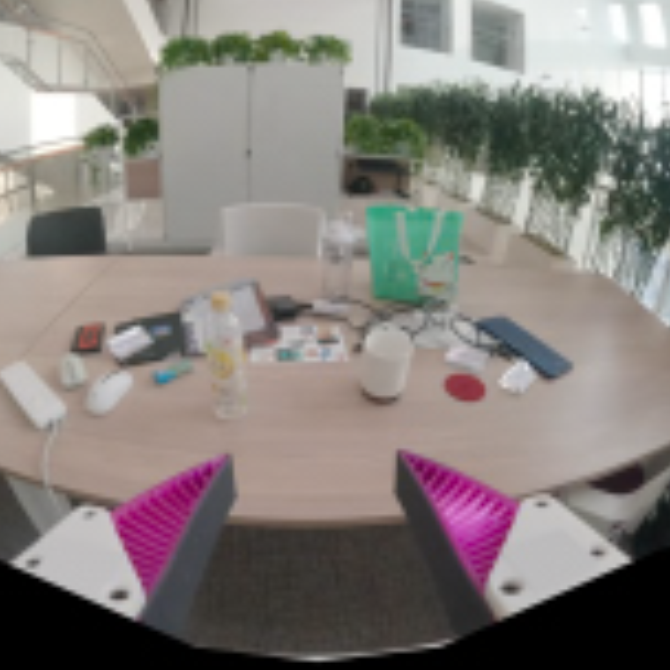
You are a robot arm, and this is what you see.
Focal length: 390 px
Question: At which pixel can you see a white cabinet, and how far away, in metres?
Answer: (253, 130), 2.9 meters

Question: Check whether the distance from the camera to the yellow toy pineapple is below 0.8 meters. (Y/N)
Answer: I can't spot any yellow toy pineapple.

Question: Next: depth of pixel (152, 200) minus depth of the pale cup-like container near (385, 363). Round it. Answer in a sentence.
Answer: Taking the pale cup-like container near (385, 363) as the reference, pixel (152, 200) is farther away by 2.5 meters.

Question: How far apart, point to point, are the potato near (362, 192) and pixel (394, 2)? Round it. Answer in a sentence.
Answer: I can't find the potato in this picture.

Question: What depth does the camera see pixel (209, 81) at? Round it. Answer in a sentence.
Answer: Pixel (209, 81) has a depth from the camera of 2.6 meters.

